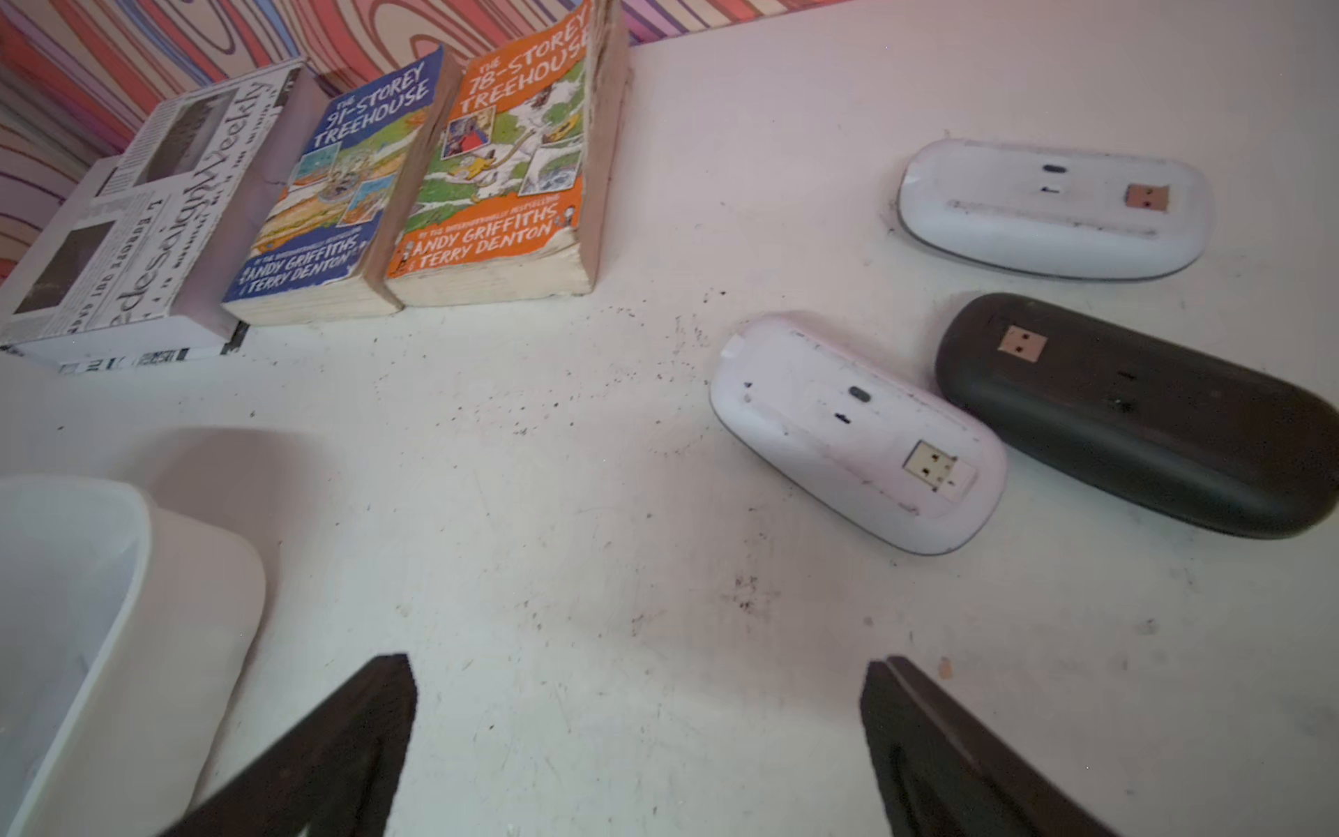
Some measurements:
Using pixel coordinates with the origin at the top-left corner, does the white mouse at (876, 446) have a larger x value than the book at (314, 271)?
yes
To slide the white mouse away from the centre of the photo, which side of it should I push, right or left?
left
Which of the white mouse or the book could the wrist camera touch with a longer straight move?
the book
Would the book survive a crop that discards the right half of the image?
yes
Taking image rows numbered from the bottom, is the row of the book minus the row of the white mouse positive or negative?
positive
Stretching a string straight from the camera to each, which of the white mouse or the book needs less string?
the white mouse
